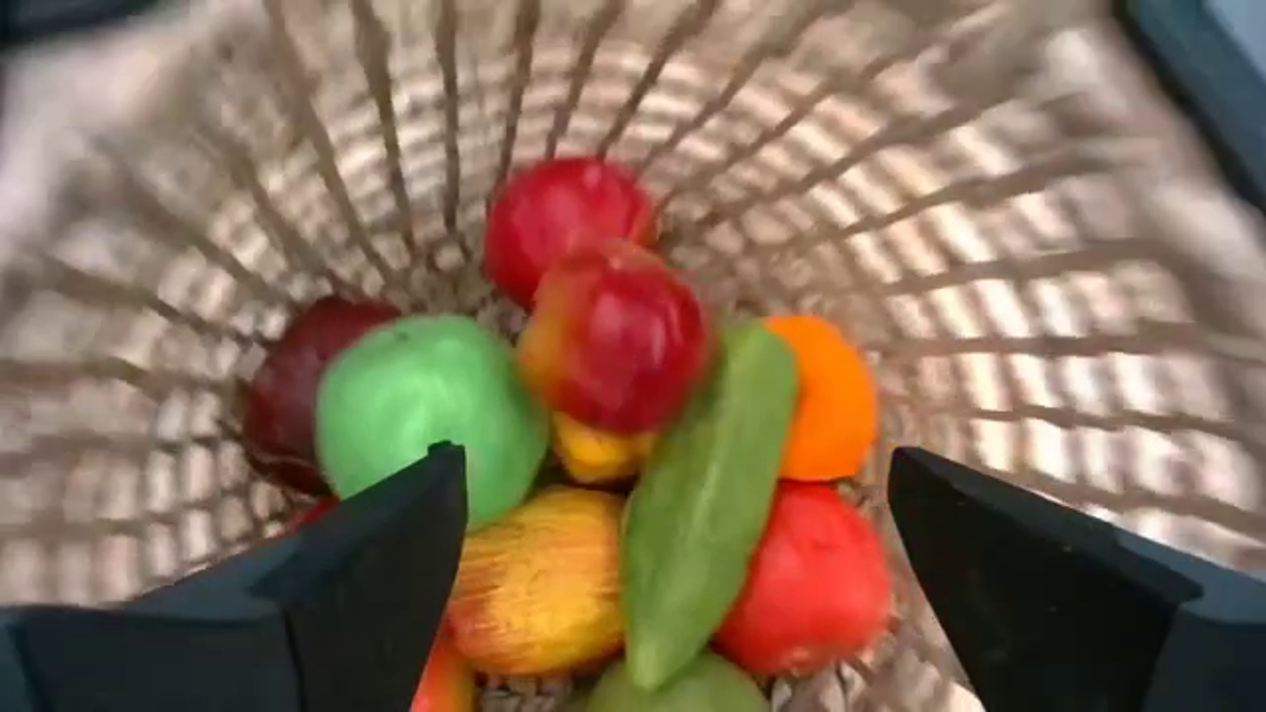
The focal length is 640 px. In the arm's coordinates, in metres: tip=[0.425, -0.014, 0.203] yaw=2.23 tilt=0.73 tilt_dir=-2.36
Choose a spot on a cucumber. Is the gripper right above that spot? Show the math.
Cucumber: pixel (697, 503)
Going straight down, the gripper lands at: (693, 530)
Gap right in the image ~ 0.001 m
Gap up in the image ~ 0.008 m
Image right, in the arm's axes = (cos(yaw), sin(yaw)) = (cos(2.23), sin(2.23)) = (-0.612, 0.790)
Image up, in the arm's axes = (-sin(yaw), cos(yaw)) = (-0.790, -0.612)
Move = gap right * image right + gap up * image up = 0.001 * (-0.612, 0.790) + 0.008 * (-0.790, -0.612) = (-0.007, -0.004) m
Goal = tip + move = (0.425, -0.014) + (-0.007, -0.004) = (0.418, -0.018) m
Distance to move = sqrt((-0.007)**2 + (-0.004)**2) = 0.008 m
Lined up (within 0.02 m)? 0.008 < 0.02, so yes
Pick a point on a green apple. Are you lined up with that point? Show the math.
Green apple: pixel (424, 408)
Going straight down, the gripper lands at: (693, 530)
Gap right in the image ~ -0.087 m
Gap up in the image ~ 0.037 m
Image right, in the arm's axes = (cos(yaw), sin(yaw)) = (cos(2.23), sin(2.23)) = (-0.612, 0.790)
Image up, in the arm's axes = (-sin(yaw), cos(yaw)) = (-0.790, -0.612)
Move = gap right * image right + gap up * image up = -0.087 * (-0.612, 0.790) + 0.037 * (-0.790, -0.612) = (0.024, -0.091) m
Goal = tip + move = (0.425, -0.014) + (0.024, -0.091) = (0.449, -0.105) m
Distance to move = sqrt(0.024**2 + (-0.091)**2) = 0.094 m
Lined up (within 0.02 m)? 0.094 >= 0.02, so no
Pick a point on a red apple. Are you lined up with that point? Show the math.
Red apple: pixel (616, 339)
Going straight down, the gripper lands at: (693, 530)
Gap right in the image ~ -0.021 m
Gap up in the image ~ 0.050 m
Image right, in the arm's axes = (cos(yaw), sin(yaw)) = (cos(2.23), sin(2.23)) = (-0.612, 0.790)
Image up, in the arm's axes = (-sin(yaw), cos(yaw)) = (-0.790, -0.612)
Move = gap right * image right + gap up * image up = -0.021 * (-0.612, 0.790) + 0.050 * (-0.790, -0.612) = (-0.027, -0.047) m
Goal = tip + move = (0.425, -0.014) + (-0.027, -0.047) = (0.398, -0.061) m
Distance to move = sqrt((-0.027)**2 + (-0.047)**2) = 0.054 m
Lined up (within 0.02 m)? 0.054 >= 0.02, so no
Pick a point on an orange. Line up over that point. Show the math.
Orange: pixel (831, 396)
Going straight down, the gripper lands at: (693, 530)
Gap right in the image ~ 0.055 m
Gap up in the image ~ 0.055 m
Image right, in the arm's axes = (cos(yaw), sin(yaw)) = (cos(2.23), sin(2.23)) = (-0.612, 0.790)
Image up, in the arm's axes = (-sin(yaw), cos(yaw)) = (-0.790, -0.612)
Move = gap right * image right + gap up * image up = 0.055 * (-0.612, 0.790) + 0.055 * (-0.790, -0.612) = (-0.077, 0.010) m
Goal = tip + move = (0.425, -0.014) + (-0.077, 0.010) = (0.348, -0.004) m
Distance to move = sqrt((-0.077)**2 + 0.010**2) = 0.078 m
Lined up to begin with (within 0.02 m)? 0.078 >= 0.02, so no
